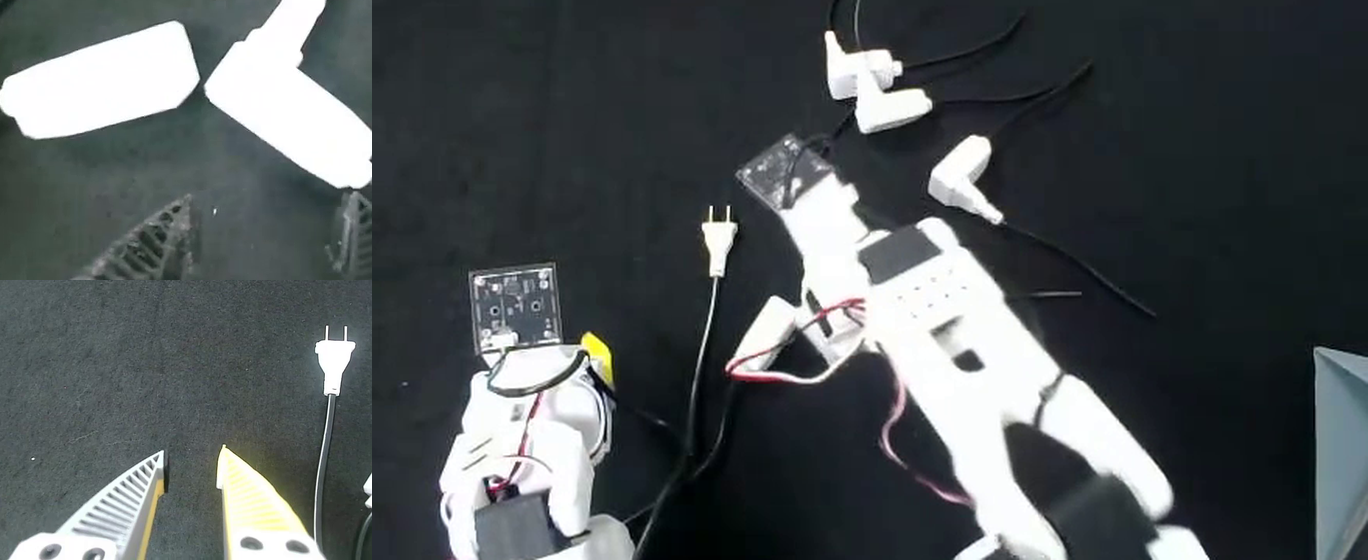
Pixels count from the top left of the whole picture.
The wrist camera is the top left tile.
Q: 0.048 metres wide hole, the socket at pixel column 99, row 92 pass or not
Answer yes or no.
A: Yes
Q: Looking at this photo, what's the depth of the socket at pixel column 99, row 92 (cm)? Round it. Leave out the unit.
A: 13
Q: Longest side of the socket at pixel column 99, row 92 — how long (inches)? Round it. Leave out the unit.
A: 2
